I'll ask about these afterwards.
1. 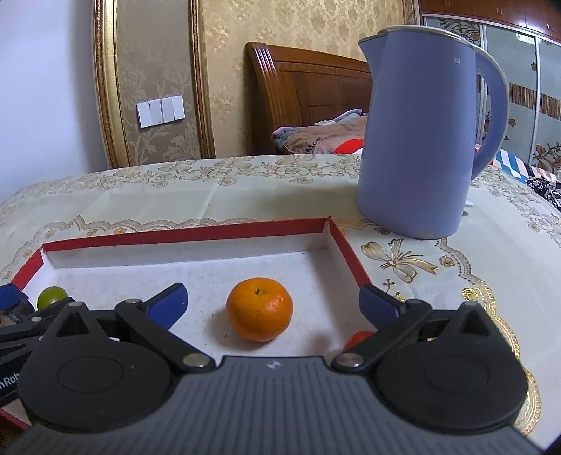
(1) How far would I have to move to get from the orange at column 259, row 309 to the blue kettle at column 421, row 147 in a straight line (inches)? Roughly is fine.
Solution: Around 9 inches.
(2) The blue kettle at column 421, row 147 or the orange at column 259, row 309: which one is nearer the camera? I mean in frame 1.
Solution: The orange.
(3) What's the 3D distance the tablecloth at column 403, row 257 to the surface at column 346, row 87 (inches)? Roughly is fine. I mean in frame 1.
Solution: Around 57 inches.
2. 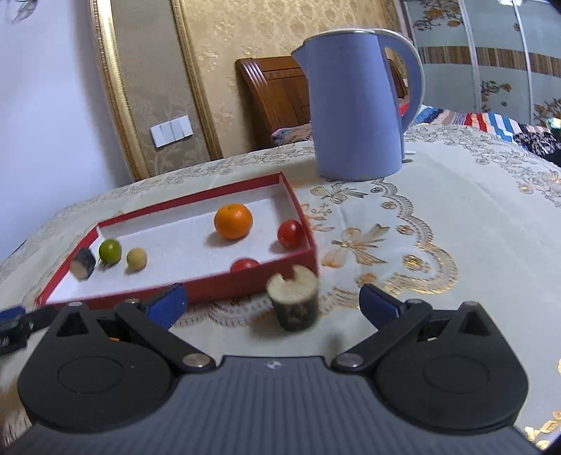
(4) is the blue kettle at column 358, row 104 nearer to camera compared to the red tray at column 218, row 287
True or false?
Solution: False.
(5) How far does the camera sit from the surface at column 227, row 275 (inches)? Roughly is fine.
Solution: Around 8 inches.
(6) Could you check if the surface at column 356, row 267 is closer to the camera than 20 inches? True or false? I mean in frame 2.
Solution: True.
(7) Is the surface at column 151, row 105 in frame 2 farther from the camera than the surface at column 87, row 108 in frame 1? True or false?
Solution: True.
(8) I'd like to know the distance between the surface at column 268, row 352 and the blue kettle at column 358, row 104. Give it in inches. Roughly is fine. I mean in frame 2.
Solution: Around 13 inches.
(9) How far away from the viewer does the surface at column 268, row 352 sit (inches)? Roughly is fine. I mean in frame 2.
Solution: Around 6 inches.
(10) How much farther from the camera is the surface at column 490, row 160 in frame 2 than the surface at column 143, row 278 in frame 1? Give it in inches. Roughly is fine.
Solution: 5 inches.
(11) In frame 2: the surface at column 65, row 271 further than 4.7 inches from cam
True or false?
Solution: True.
